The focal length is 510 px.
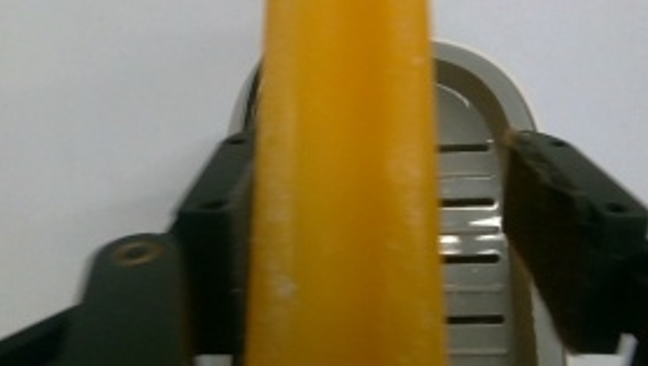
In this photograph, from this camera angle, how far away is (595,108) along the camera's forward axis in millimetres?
200

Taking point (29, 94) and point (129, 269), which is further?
point (29, 94)

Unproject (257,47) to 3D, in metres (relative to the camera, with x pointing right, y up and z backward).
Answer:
(-0.024, 0.050, -0.189)

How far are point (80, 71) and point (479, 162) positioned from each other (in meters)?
0.14

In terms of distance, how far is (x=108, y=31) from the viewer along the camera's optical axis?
184 mm

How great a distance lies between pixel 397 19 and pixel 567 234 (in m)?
0.04

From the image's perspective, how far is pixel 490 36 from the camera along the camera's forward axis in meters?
0.20

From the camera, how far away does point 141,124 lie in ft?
0.58

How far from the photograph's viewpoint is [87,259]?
0.537 feet

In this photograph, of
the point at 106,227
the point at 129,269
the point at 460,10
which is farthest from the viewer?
the point at 460,10

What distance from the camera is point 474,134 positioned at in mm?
135

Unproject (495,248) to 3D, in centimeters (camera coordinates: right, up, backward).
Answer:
(4.7, -1.8, -13.4)

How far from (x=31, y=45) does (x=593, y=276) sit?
18.6 centimetres

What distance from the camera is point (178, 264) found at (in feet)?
0.23

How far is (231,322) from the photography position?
79mm

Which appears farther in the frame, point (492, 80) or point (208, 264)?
point (492, 80)
